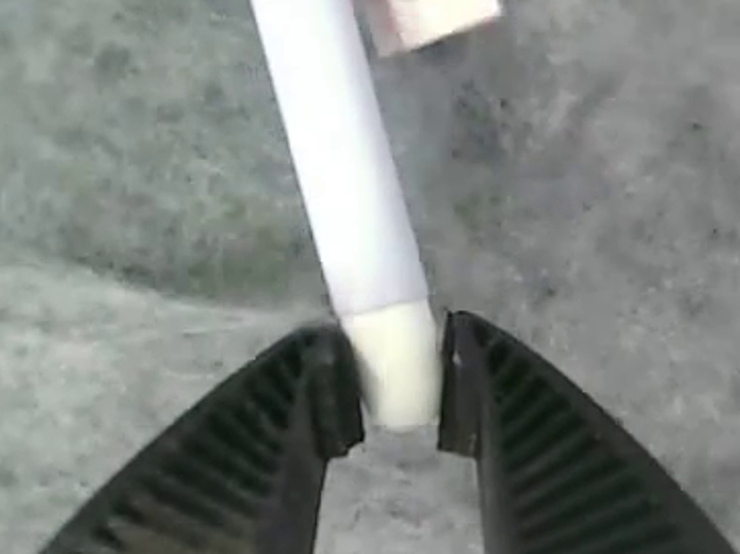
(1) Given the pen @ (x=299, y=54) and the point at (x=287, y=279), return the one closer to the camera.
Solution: pen @ (x=299, y=54)
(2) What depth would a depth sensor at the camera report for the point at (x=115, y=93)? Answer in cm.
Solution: 15.4
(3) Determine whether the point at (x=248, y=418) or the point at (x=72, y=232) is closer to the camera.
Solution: point at (x=248, y=418)
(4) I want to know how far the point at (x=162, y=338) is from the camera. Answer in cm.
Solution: 16.6
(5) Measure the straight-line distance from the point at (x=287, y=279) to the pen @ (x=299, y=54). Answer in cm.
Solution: 5.1
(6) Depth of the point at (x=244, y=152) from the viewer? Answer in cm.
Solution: 15.6
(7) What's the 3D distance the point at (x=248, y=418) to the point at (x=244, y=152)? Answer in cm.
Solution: 5.9
